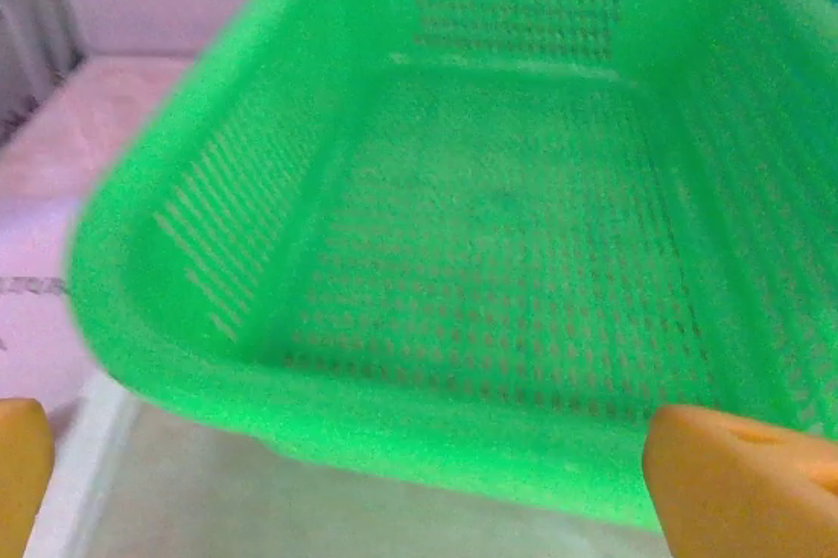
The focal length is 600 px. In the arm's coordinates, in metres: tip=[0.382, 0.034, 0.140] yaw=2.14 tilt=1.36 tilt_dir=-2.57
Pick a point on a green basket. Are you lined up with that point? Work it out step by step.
Green basket: at (321, 415)
Where the gripper would land, going straight down: below the image
Gap right in the image ≈ -0.005 m
Gap up in the image ≈ 0.020 m
Image right, in the arm's axes = (cos(yaw), sin(yaw)) = (cos(2.14), sin(2.14)) = (-0.539, 0.842)
Image up, in the arm's axes = (-sin(yaw), cos(yaw)) = (-0.842, -0.539)
Move = gap right * image right + gap up * image up = -0.005 * (-0.539, 0.842) + 0.020 * (-0.842, -0.539) = (-0.014, -0.015) m
Goal = tip + move = (0.382, 0.034) + (-0.014, -0.015) = (0.368, 0.019) m
Distance to move = sqrt((-0.014)^2 + (-0.015)^2) = 0.021 m
Lined up (within 0.02 m)? 0.021 >= 0.02, so no
